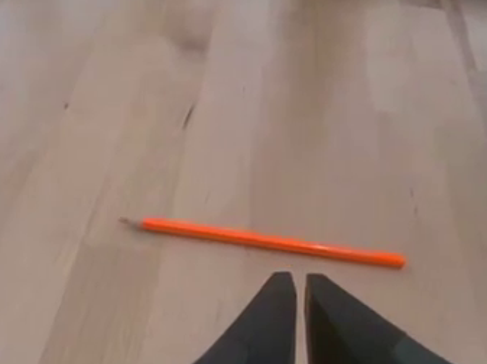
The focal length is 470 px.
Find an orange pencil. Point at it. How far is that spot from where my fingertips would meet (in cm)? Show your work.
Where the fingertips would meet: pixel (304, 303), depth: about 10.9 cm
Orange pencil: pixel (266, 241), depth: about 28.5 cm
Forward = object depth - fingertip depth = 28.5 - 10.9 = 17.6 cm
Right of the fingertips: about -0.6 cm
Down from the fingertips: about -0.7 cm
Straight-line distance = sqrt(forward^2 + right^2 + down^2) = sqrt(17.6^2 + (-0.6)^2 + (-0.7)^2) = 17.6 cm
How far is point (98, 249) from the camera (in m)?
0.271
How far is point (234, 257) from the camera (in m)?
0.280
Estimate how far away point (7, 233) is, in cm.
27.0
